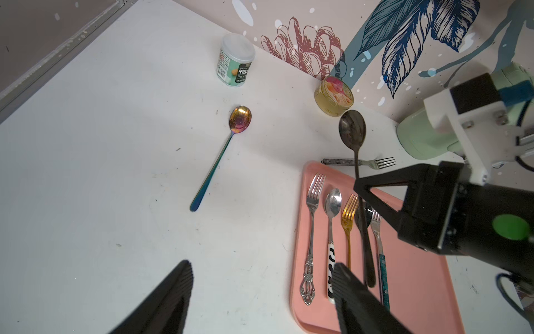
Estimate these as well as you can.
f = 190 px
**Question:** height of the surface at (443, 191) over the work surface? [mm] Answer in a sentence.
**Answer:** It's 222 mm up.

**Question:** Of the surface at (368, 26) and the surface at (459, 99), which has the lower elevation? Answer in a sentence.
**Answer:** The surface at (368, 26) is lower.

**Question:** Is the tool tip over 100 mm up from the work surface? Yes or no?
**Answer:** Yes

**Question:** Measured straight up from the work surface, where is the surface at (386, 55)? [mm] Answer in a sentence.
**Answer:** Its height is 120 mm.

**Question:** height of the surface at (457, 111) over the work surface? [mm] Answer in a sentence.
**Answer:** Its height is 246 mm.

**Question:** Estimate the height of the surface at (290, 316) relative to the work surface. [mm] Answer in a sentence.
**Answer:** Its height is 0 mm.

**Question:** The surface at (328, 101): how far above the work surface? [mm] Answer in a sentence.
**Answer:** It's 31 mm up.

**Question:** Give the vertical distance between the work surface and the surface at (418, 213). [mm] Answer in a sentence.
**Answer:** Its height is 203 mm.

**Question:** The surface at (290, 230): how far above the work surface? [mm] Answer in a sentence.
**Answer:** It's 0 mm up.

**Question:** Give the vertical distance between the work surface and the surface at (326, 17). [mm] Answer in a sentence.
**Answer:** Its height is 121 mm.

